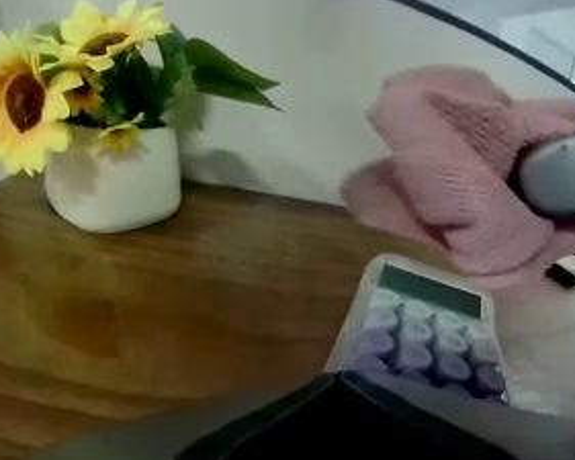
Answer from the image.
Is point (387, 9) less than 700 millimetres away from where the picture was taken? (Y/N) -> Y
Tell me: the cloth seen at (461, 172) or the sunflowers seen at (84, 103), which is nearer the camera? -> Going with the cloth.
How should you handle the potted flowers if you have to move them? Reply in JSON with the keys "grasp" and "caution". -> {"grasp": "hold the pot by its sides", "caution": "keep it upright and avoid crushing the petals or leaves"}
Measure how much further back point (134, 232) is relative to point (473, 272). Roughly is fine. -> 155 millimetres.
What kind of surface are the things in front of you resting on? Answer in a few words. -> A brown wooden tabletop
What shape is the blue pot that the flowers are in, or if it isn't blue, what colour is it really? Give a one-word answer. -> White
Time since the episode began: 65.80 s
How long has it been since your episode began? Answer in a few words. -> 65.80 seconds
